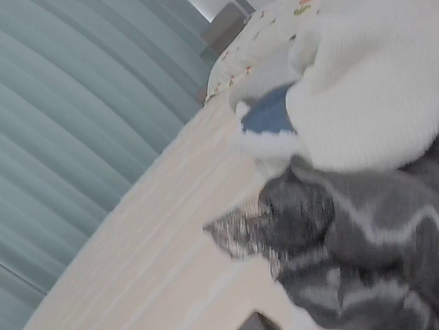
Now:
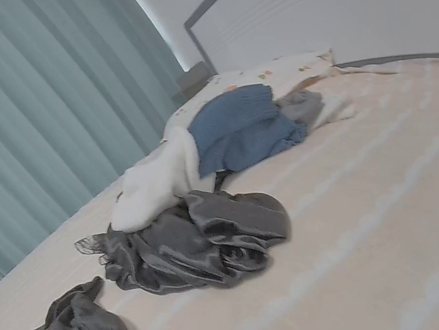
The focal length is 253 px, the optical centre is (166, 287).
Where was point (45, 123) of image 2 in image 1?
[59, 107]
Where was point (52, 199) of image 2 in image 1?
[83, 195]
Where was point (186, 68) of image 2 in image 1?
[211, 17]
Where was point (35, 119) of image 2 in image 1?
[46, 106]
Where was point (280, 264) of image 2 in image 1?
out of view
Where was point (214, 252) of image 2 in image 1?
out of view
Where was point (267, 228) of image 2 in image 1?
out of view
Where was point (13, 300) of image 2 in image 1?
out of view
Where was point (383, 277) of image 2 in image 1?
out of view
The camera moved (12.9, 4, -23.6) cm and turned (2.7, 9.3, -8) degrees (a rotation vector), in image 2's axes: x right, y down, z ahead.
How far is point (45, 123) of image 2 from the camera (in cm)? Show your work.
In image 1: (59, 107)
Lens distortion: too large to triangulate
Depth by eye ≈ 118.4 cm
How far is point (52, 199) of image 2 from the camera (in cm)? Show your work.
In image 1: (83, 195)
Lens distortion: too large to triangulate
Depth by eye ≈ 139.3 cm
